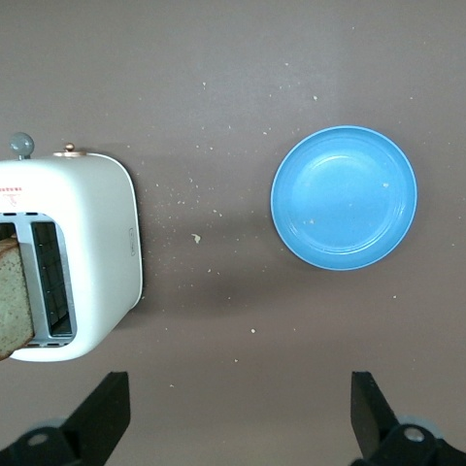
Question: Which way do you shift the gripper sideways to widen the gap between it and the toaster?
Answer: right

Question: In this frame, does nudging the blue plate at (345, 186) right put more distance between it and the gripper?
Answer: yep

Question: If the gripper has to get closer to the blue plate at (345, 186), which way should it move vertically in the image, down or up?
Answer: up

